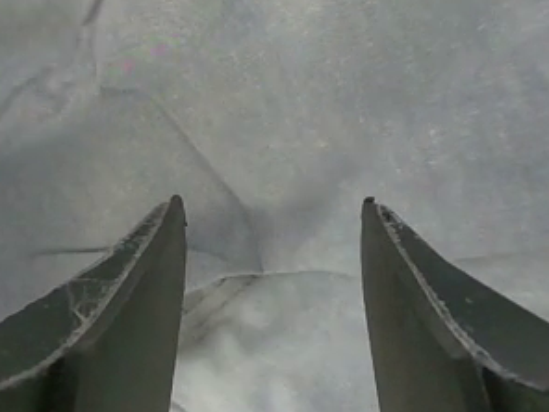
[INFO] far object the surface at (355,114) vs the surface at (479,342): The surface at (355,114).
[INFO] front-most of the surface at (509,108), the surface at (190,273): The surface at (509,108).
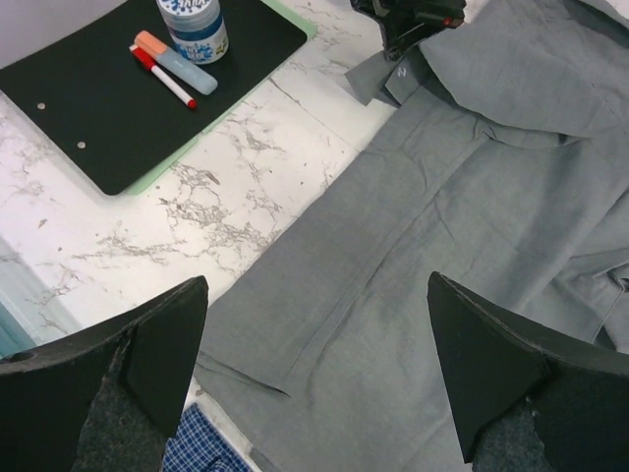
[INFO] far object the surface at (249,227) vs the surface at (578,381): The surface at (249,227).
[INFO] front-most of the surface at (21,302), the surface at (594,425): The surface at (594,425).
